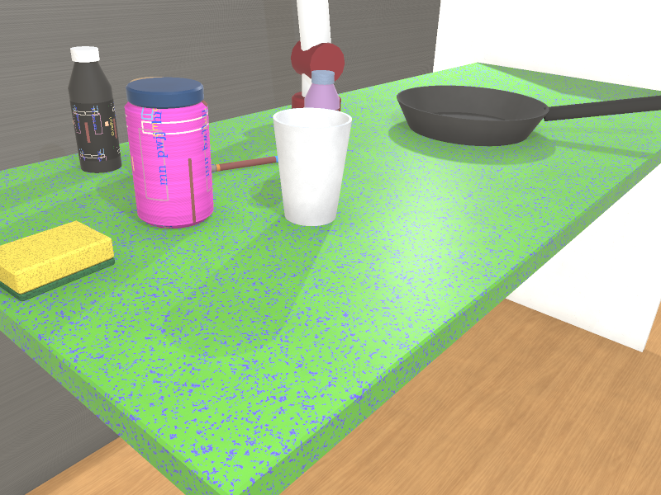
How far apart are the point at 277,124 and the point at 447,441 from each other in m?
0.890

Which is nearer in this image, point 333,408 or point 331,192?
point 333,408

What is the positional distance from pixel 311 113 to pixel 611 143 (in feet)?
1.810

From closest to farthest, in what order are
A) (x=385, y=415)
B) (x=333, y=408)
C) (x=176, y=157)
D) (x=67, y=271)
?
(x=333, y=408) → (x=67, y=271) → (x=176, y=157) → (x=385, y=415)

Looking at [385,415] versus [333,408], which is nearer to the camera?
[333,408]

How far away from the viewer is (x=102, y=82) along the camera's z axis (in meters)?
0.688

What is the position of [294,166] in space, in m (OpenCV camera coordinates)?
(-0.035, -0.079, 0.576)

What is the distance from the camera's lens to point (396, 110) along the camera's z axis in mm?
1058

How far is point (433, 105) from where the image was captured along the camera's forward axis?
1.041m

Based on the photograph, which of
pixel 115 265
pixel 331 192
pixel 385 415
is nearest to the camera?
pixel 115 265

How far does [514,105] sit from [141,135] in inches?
27.12

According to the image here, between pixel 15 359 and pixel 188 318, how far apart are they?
2.213 feet

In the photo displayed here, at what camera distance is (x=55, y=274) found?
1.570 ft

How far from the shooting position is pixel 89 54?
673mm

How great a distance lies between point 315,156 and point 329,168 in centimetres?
2.1

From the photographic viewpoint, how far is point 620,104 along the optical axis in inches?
35.54

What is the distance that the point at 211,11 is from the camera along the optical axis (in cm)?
104.7

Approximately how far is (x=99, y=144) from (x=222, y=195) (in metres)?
0.172

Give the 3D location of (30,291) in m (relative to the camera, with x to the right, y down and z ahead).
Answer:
(-0.237, 0.035, 0.467)

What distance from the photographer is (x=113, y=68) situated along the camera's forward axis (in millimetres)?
940

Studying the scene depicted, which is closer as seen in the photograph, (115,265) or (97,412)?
(97,412)

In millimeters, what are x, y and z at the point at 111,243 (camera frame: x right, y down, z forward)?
(-190, -3, 512)

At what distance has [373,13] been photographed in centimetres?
139.3
